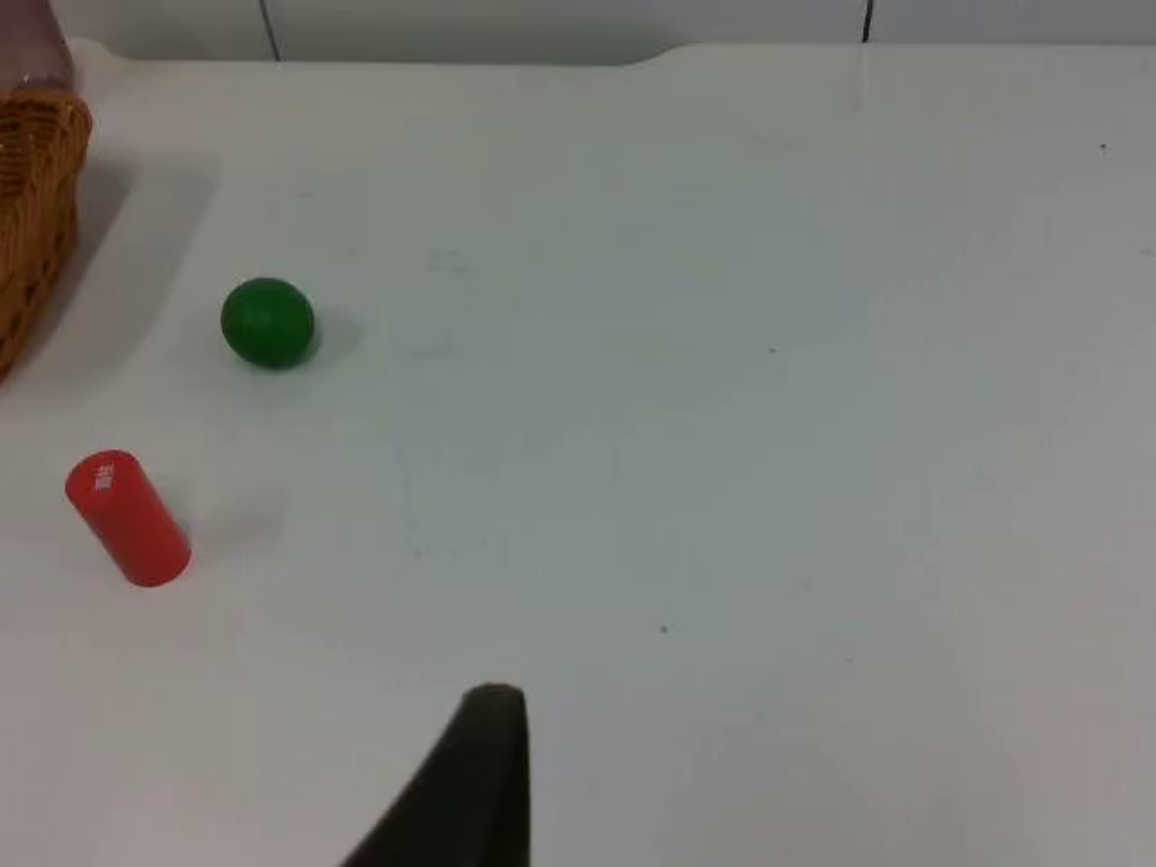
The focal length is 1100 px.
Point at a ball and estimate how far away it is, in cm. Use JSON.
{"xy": [268, 324], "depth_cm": 53.7}
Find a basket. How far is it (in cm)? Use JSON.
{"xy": [37, 201], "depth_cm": 56.0}
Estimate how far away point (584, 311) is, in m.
0.58
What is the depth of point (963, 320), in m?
0.56
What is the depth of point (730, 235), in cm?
61.3
